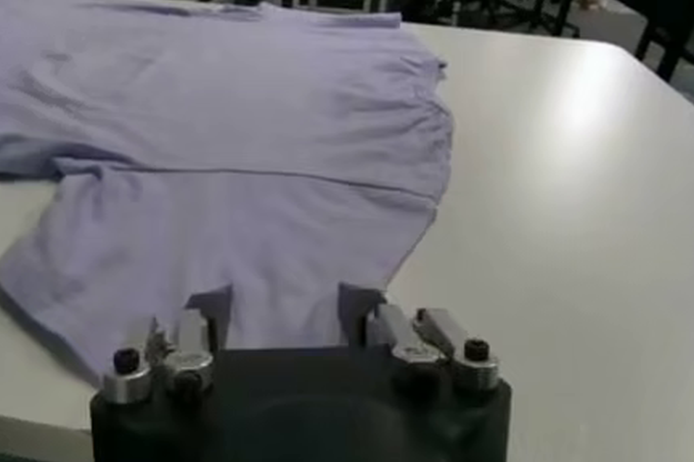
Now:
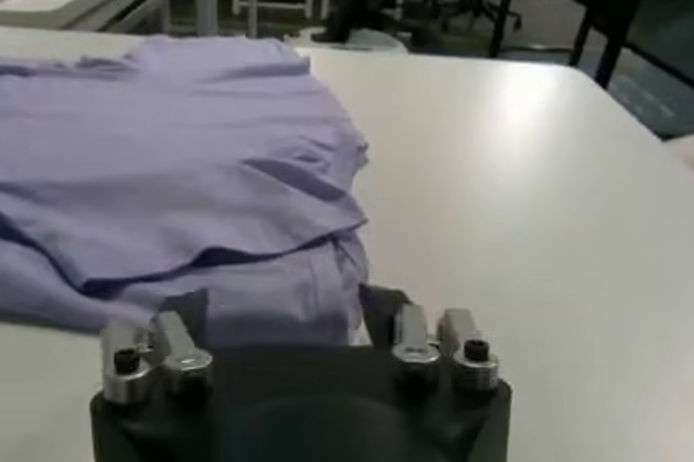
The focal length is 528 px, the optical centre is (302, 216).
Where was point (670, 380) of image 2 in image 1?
[654, 224]
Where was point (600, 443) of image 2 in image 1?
[592, 248]
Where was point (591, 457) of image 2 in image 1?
[585, 254]
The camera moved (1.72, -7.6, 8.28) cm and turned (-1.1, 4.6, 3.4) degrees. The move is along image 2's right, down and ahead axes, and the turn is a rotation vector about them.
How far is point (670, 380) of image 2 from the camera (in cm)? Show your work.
In image 1: (654, 224)
Lens distortion: small
Corrected for the turn = (654, 224) rotated by (1.1, -4.6, -3.4) degrees = (595, 195)
Shift in y = 195 - 380 = -185 px
Pixels from centre = 195 - 216 = -21 px
Depth = (focal length * move down - pixels from centre * move ahead) / shift = (528 * (-7.6) - (-21) * 8.28) / (-185) = (-4012.8 - (-173.88)) / (-185) = -3838.92 / (-185) = 20.8 cm
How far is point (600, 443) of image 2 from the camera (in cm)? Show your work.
In image 1: (592, 248)
Lens distortion: small
Corrected for the turn = (592, 248) rotated by (1.1, -4.6, -3.4) degrees = (540, 221)
Shift in y = 221 - 443 = -222 px
Pixels from centre = 221 - 216 = 5 px
Depth = (focal length * move down - pixels from centre * move ahead) / shift = (528 * (-7.6) - 5 * 8.28) / (-222) = (-4012.8 - 41.4) / (-222) = -4054.2 / (-222) = 18.3 cm
